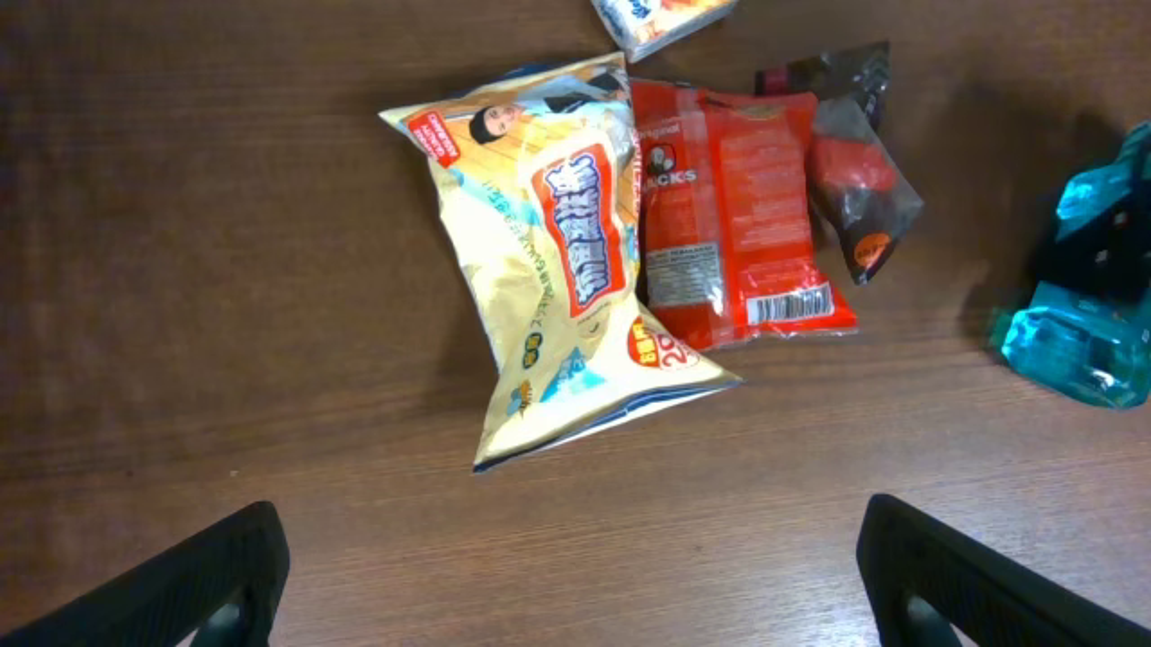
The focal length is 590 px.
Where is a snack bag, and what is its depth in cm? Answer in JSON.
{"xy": [529, 144], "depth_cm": 28.5}
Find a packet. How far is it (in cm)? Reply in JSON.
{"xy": [865, 198], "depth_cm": 32.9}
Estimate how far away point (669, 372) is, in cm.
26.8
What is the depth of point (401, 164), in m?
0.33
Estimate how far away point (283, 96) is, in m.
0.33
